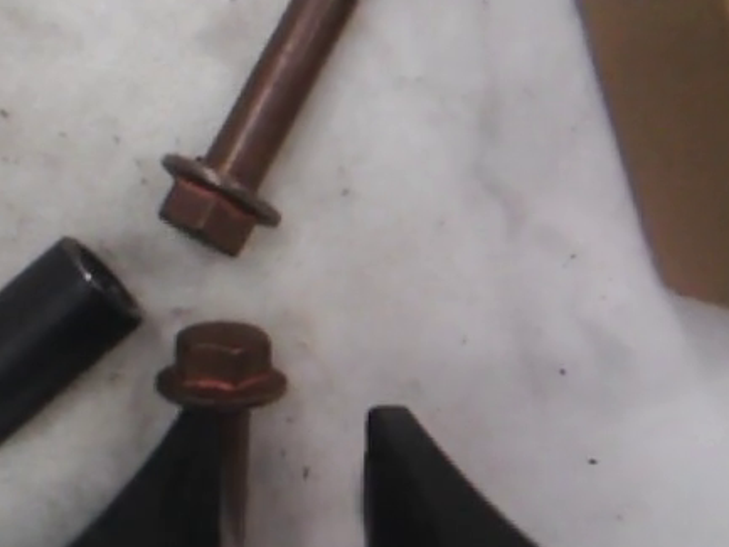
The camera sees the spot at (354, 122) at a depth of 14 cm.
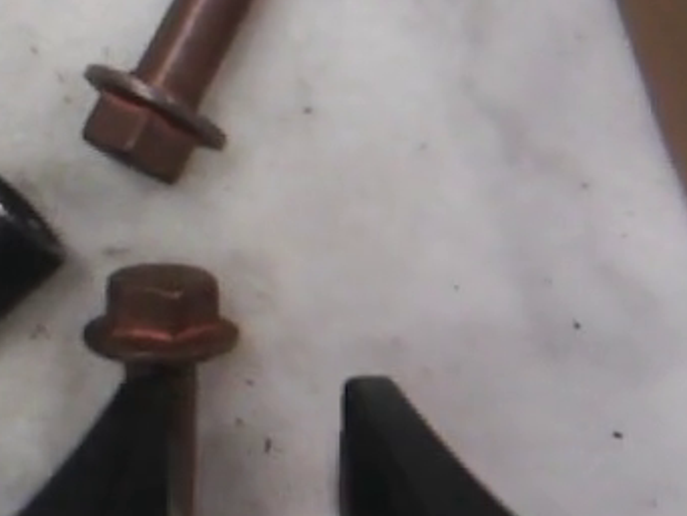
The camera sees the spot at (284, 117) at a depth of 14 cm.
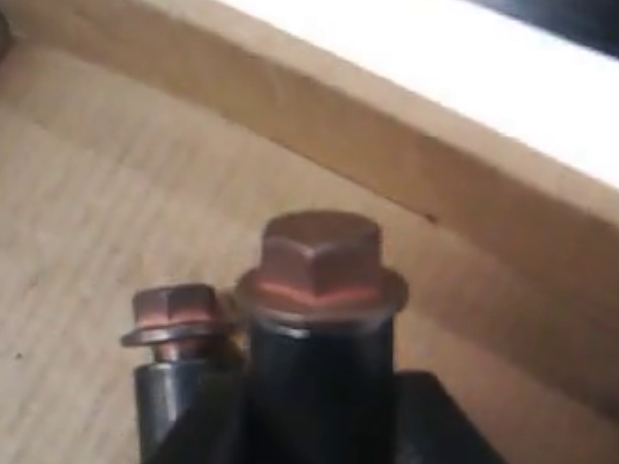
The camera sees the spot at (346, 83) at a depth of 15 cm.
